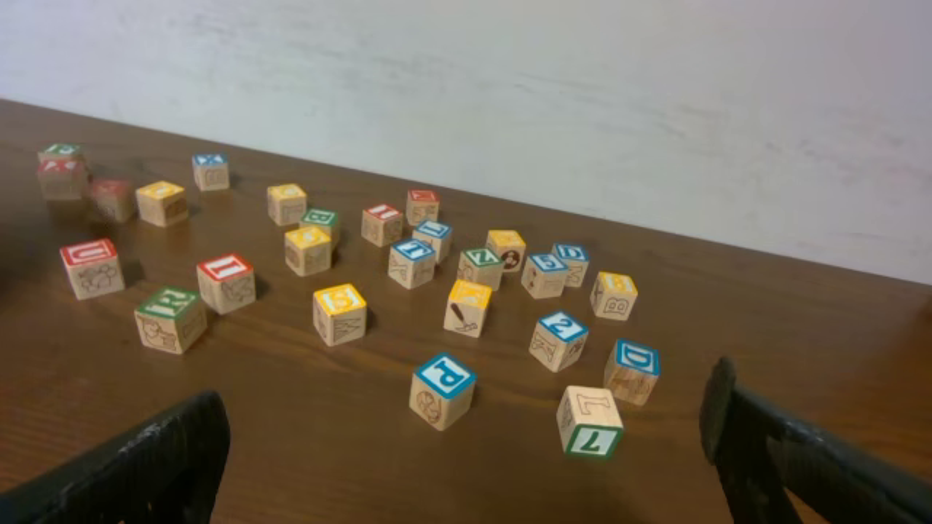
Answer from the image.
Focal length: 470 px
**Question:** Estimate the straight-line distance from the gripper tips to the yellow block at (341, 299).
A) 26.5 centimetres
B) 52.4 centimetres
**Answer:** A)

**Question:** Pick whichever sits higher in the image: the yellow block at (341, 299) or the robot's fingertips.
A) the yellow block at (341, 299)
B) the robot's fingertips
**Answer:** A)

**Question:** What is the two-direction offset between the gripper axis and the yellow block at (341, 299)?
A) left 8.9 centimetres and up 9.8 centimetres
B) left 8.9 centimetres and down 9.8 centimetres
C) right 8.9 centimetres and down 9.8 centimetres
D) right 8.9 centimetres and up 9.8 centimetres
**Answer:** B)

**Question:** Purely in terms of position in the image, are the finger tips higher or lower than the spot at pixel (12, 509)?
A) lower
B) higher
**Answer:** B)

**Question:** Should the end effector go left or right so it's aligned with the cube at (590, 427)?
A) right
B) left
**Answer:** A)

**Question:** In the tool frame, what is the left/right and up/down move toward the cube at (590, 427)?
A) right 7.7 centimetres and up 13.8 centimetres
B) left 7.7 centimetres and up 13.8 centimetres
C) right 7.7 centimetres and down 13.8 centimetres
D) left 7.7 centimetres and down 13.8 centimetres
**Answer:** C)

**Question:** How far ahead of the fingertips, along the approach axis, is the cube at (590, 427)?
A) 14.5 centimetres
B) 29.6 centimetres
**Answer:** A)

